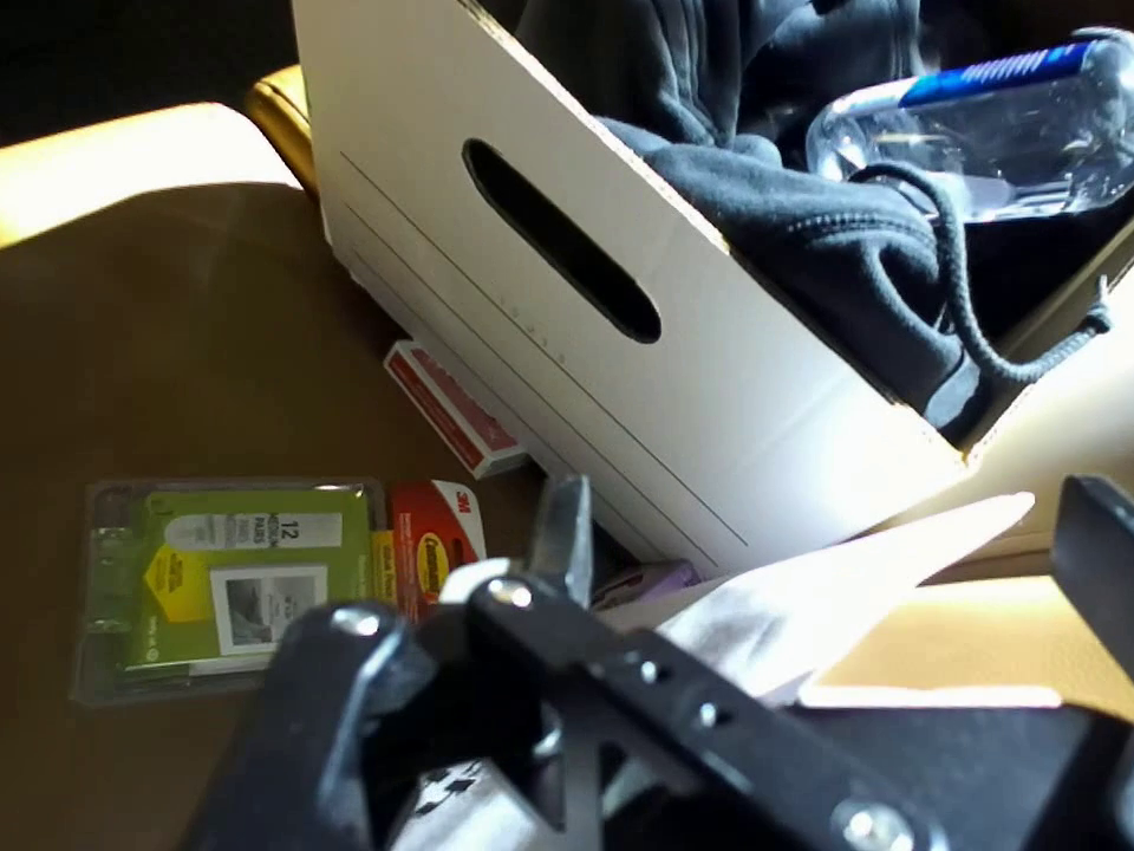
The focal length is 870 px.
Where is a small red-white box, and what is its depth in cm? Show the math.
Location: (456, 408)
Endpoints: (390, 352), (506, 470)
Apparent size = sqrt((506 - 390)^2 + (470 - 352)^2) = 165 px
Actual size: about 9.5 cm
Distance from the camera = focal length * actual size / apparent size = 870 * 9.5 / 165 = 50.1 cm
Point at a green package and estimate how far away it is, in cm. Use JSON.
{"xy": [249, 578], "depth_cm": 38.2}
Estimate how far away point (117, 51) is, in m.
1.214
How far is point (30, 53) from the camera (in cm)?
116.8
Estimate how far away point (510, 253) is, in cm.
35.6
